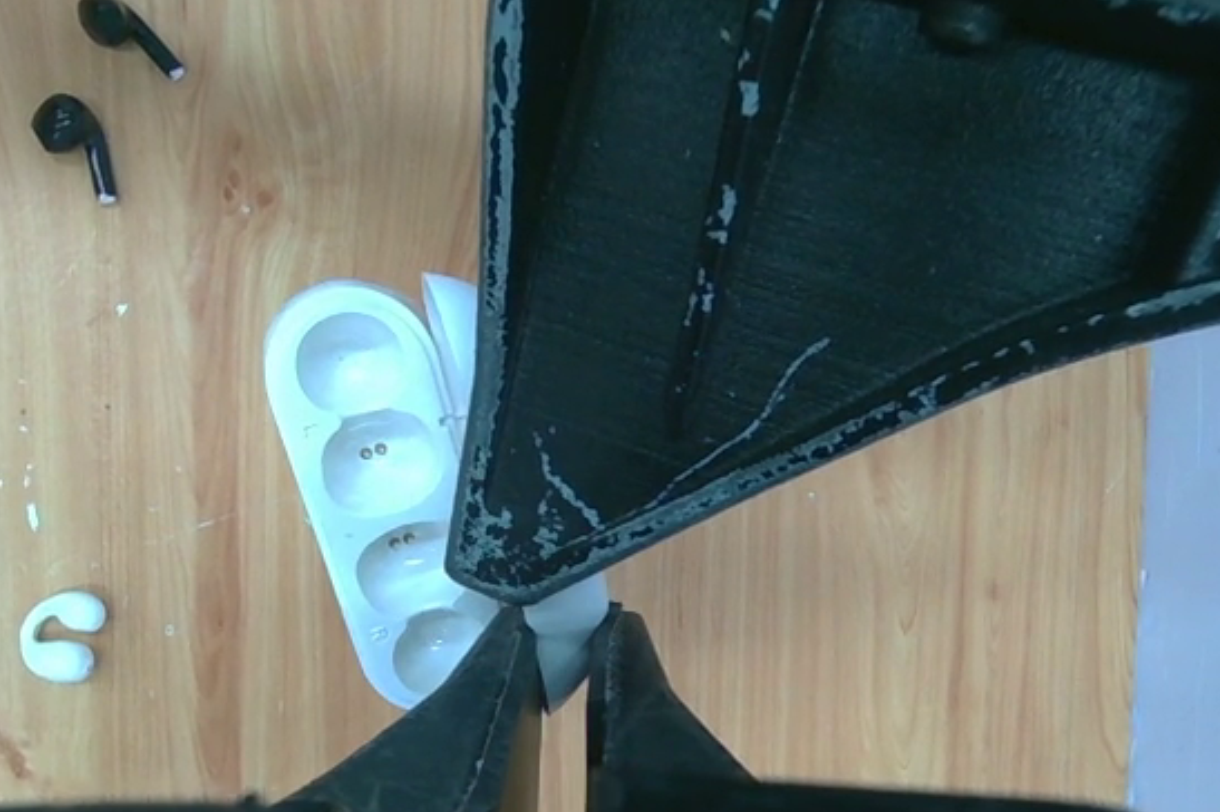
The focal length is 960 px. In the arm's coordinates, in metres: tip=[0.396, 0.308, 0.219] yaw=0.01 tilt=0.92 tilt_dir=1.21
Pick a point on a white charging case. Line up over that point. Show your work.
White charging case: pixel (369, 364)
Where the gripper would land: (328, 552)
Error right in the picture ≈ -0.031 m, after correcting for the viewing angle (in raw pixels, the point is right of the landing spot)
Error up in the picture ≈ 0.039 m
Picture right, in the arm's axes = (cos(yaw), sin(yaw)) = (cos(0.01), sin(0.01)) = (1.000, 0.010)
Picture up, in the arm's axes = (-sin(yaw), cos(yaw)) = (-0.010, 1.000)
Move = error right × picture right + error up × picture up = -0.031 × (1.000, 0.010) + 0.039 × (-0.010, 1.000) = (-0.031, 0.039) m
New position = tip + move = (0.396, 0.308) + (-0.031, 0.039) = (0.365, 0.347) m
Length of the move = √((-0.031)² + 0.039²) = 0.050 m
Lined up before moving (within 0.02 m)? 0.050 ≥ 0.02, so no
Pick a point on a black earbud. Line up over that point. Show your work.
Black earbud: pixel (68, 126)
Where the gripper would land: (328, 552)
Error right in the picture ≈ -0.077 m
Error up in the picture ≈ 0.133 m
Picture right, in the arm's axes = (cos(yaw), sin(yaw)) = (cos(0.01), sin(0.01)) = (1.000, 0.010)
Picture up, in the arm's axes = (-sin(yaw), cos(yaw)) = (-0.010, 1.000)
Move = error right × picture right + error up × picture up = -0.077 × (1.000, 0.010) + 0.133 × (-0.010, 1.000) = (-0.078, 0.132) m
New position = tip + move = (0.396, 0.308) + (-0.078, 0.132) = (0.318, 0.440) m
Length of the move = √((-0.078)² + 0.132²) = 0.153 m
Lined up before moving (within 0.02 m)? 0.153 ≥ 0.02, so no
